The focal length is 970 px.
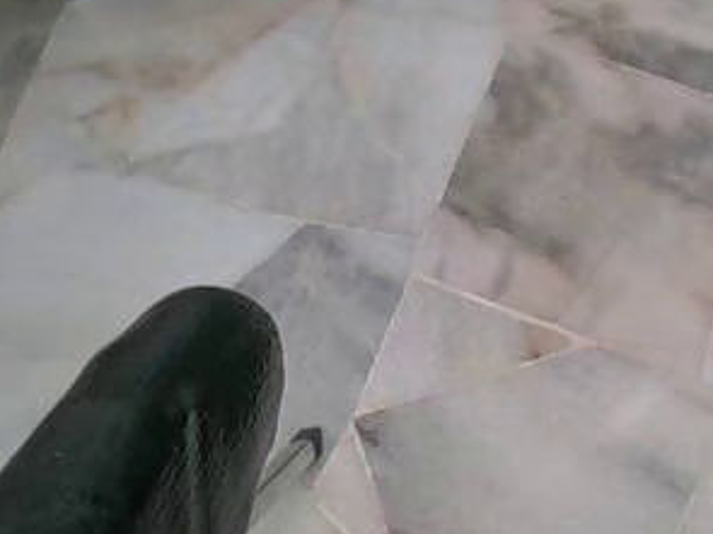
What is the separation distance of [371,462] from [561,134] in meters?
0.42

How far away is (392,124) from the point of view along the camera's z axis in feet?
3.67

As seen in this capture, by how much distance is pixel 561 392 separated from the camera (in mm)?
893

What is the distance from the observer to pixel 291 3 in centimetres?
125.7

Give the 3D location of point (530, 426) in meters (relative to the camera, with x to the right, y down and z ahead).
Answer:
(0.162, 0.150, 0.884)

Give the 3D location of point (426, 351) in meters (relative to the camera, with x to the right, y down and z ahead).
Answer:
(0.070, 0.084, 0.952)

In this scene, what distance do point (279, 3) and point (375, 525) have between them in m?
0.69

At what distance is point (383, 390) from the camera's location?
94.1 cm

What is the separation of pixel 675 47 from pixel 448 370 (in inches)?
18.50

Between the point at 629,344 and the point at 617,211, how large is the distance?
15.6 cm

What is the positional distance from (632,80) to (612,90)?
25mm

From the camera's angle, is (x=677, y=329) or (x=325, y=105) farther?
(x=325, y=105)

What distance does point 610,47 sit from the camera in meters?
1.10

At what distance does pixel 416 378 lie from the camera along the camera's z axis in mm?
941

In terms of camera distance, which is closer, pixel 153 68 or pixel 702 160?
pixel 702 160

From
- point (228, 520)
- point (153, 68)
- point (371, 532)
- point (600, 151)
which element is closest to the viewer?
point (228, 520)

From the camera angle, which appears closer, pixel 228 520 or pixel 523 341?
pixel 228 520

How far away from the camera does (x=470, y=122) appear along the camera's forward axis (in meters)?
1.09

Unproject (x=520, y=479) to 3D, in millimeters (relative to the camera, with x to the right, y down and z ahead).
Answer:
(149, 194, 859)

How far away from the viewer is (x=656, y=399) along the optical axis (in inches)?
34.11

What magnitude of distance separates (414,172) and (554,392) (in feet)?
1.02

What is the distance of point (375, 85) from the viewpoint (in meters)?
1.16

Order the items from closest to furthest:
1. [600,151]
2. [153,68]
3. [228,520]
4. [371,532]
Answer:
[228,520] < [371,532] < [600,151] < [153,68]
